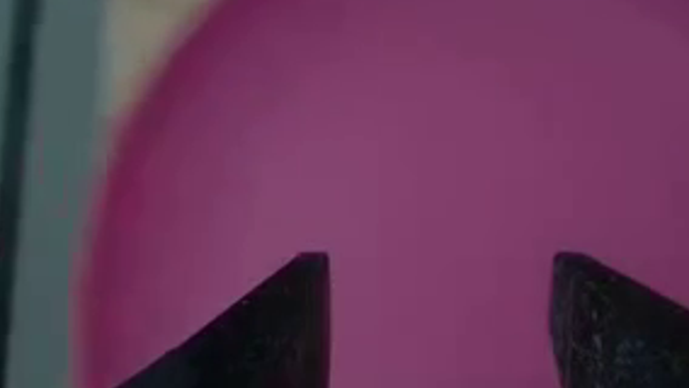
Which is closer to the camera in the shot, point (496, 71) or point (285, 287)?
point (285, 287)

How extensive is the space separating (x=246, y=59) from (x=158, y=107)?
31 millimetres

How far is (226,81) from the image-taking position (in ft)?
0.793

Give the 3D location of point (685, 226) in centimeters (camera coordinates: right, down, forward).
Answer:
(8.3, 0.8, 18.7)

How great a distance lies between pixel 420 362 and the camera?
211 mm

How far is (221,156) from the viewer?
24.3cm

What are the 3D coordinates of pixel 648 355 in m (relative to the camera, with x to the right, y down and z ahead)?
(0.030, 0.016, 0.076)

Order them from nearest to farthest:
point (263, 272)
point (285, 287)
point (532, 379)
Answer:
1. point (285, 287)
2. point (532, 379)
3. point (263, 272)

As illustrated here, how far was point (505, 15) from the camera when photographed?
211 mm

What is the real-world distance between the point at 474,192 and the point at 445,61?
0.038 meters

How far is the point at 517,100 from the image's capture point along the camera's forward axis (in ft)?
0.685

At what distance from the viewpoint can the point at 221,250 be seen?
242 millimetres

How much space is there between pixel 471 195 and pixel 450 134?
0.018 m

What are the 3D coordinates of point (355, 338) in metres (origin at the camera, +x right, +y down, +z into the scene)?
(0.003, 0.040, 0.220)

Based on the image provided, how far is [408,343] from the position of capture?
0.700ft

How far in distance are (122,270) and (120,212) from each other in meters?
0.018

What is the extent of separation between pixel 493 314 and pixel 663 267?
0.145 feet

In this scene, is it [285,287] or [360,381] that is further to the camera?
[360,381]

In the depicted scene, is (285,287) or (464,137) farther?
(464,137)

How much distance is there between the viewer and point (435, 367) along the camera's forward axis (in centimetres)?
21.0

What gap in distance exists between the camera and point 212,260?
9.54 inches

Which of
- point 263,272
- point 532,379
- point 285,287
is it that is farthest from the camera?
point 263,272
